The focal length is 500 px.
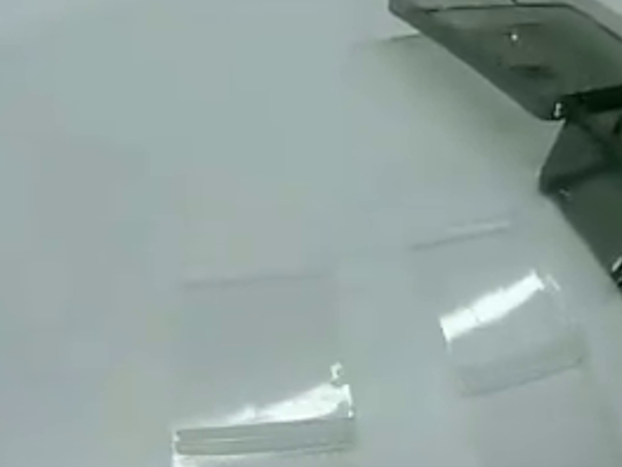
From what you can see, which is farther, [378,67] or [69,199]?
[378,67]

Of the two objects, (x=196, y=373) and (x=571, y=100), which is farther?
(x=571, y=100)

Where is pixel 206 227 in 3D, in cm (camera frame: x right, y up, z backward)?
(-3.7, 0.2, -17.2)

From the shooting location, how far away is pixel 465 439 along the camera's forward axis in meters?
0.130

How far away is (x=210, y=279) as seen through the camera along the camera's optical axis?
0.520ft

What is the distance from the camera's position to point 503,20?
0.779 ft

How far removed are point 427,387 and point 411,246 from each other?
52mm

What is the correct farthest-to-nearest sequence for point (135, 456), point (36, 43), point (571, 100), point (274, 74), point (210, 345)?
point (36, 43), point (274, 74), point (571, 100), point (210, 345), point (135, 456)

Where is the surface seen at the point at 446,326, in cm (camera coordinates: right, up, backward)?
(4.4, -2.9, -15.3)

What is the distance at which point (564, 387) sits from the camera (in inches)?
5.58

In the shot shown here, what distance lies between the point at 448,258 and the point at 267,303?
0.065 meters

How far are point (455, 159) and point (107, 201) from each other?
0.141 meters

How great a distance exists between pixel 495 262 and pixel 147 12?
24.2 cm

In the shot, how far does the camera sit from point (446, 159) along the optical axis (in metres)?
0.201

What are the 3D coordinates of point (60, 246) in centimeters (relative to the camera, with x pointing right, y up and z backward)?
(-9.0, -0.3, -16.3)

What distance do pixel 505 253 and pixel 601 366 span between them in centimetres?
5.4

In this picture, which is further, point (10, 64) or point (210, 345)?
point (10, 64)

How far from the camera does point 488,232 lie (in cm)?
17.9

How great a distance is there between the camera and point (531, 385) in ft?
0.466

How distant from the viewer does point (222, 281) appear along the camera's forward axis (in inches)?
6.23

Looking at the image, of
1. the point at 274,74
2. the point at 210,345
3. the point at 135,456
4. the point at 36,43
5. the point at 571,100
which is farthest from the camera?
the point at 36,43

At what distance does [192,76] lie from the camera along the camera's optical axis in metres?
0.228

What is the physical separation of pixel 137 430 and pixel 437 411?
8.7 cm
